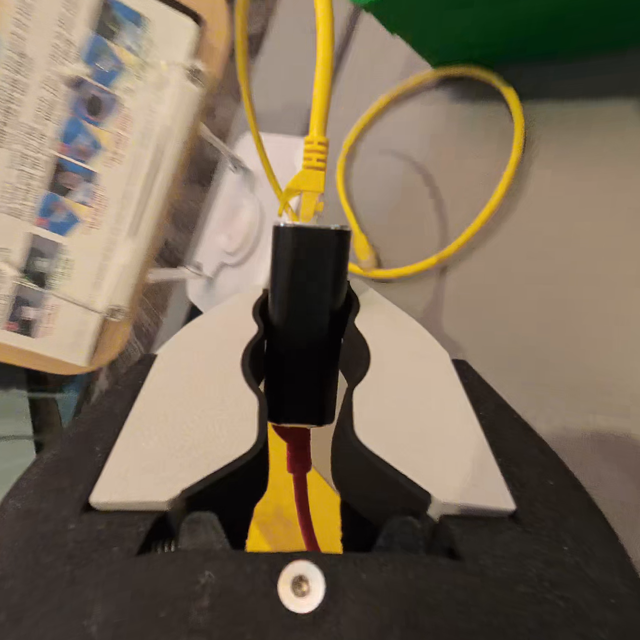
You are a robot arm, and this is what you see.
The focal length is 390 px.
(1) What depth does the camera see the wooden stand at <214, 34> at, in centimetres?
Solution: About 28.6 centimetres.
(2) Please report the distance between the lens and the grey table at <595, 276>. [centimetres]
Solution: About 21.4 centimetres.
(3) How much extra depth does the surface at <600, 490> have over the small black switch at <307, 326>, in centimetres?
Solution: About 8.7 centimetres.
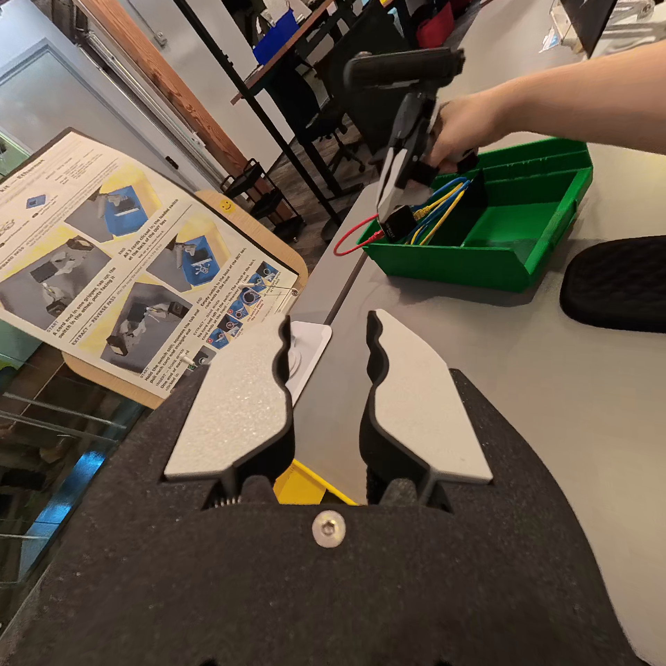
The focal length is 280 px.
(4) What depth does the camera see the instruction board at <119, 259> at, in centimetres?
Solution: About 39.7 centimetres.
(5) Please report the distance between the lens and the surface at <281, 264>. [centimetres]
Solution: About 50.4 centimetres.
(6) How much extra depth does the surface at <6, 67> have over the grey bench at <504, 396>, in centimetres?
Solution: About 216.3 centimetres.
